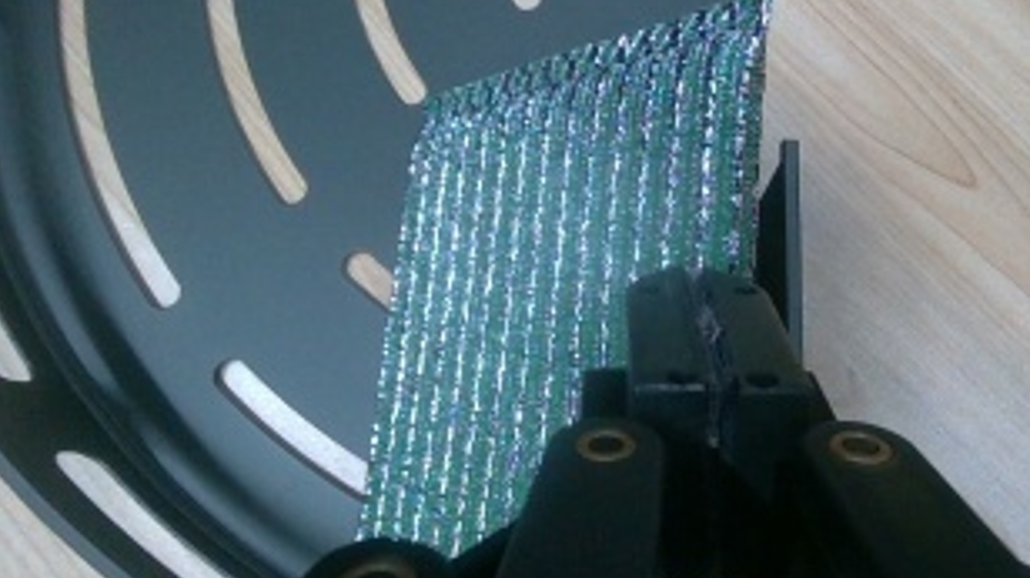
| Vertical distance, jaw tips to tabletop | 6.7 cm |
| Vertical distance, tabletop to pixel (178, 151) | 0.0 cm |
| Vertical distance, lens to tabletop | 17.9 cm |
